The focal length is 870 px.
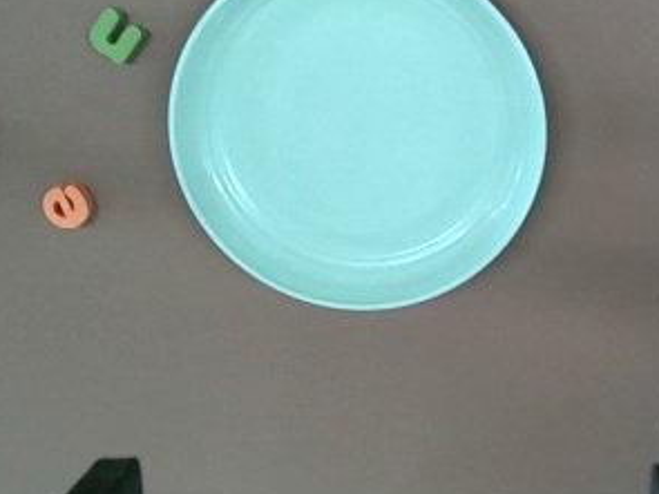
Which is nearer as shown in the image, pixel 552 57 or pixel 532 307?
pixel 552 57

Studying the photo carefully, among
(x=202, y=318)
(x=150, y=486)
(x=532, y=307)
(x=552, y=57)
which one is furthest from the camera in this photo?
(x=150, y=486)

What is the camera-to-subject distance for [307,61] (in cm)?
46.4

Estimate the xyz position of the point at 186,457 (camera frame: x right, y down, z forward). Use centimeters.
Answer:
(-8.8, 13.2, 58.1)

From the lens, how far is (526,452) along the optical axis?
0.539 m

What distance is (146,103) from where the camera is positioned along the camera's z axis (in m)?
0.495

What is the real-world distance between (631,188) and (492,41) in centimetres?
11.7

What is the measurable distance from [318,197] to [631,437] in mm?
242

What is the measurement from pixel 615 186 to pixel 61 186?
0.314 metres

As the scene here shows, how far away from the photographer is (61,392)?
22.71 inches

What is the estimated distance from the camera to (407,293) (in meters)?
0.491

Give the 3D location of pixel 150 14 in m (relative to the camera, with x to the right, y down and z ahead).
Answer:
(-0.095, -0.126, 0.476)

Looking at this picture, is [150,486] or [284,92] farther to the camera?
[150,486]

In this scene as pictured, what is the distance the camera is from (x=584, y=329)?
1.645 ft

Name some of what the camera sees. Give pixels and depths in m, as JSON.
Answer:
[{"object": "green plate", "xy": [360, 124], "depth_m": 0.472}]

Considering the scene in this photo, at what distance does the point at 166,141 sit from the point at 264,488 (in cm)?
23.3

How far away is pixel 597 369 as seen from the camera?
51.0 cm

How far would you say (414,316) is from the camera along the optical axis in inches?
20.34
